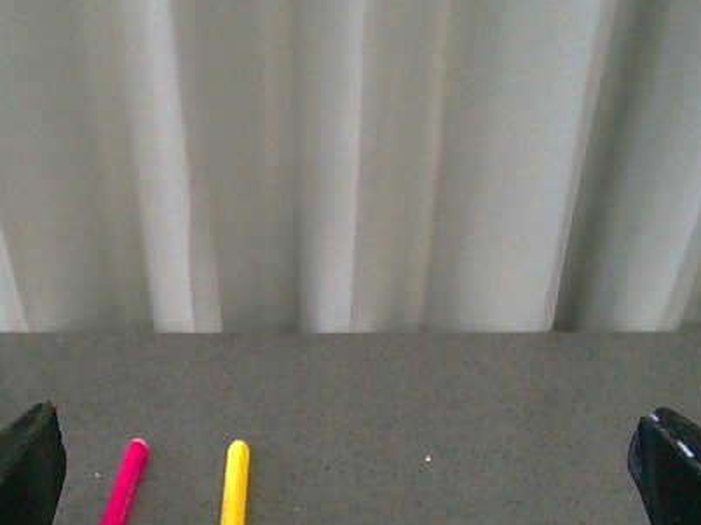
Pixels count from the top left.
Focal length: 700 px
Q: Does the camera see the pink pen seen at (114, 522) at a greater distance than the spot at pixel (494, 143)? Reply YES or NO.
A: NO
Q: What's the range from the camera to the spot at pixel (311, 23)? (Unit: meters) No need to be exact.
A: 0.54 m
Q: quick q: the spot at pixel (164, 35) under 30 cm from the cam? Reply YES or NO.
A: NO
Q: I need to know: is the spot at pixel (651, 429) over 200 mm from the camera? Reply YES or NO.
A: NO
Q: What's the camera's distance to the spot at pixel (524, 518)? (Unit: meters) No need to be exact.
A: 0.46 m
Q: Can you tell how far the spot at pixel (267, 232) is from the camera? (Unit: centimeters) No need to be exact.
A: 64 cm
